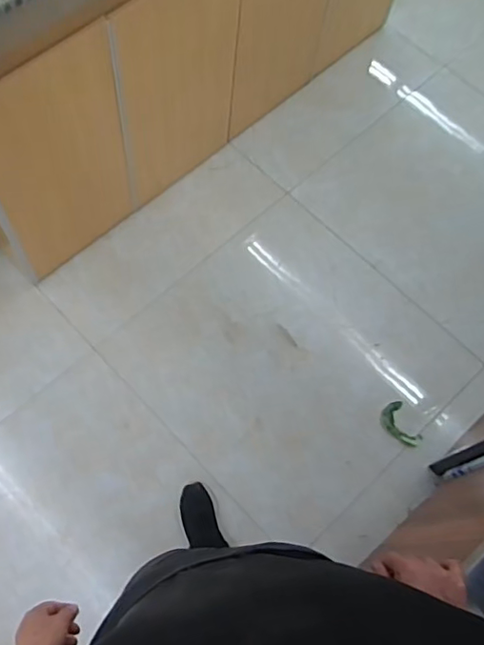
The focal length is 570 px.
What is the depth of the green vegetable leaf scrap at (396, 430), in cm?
154.2
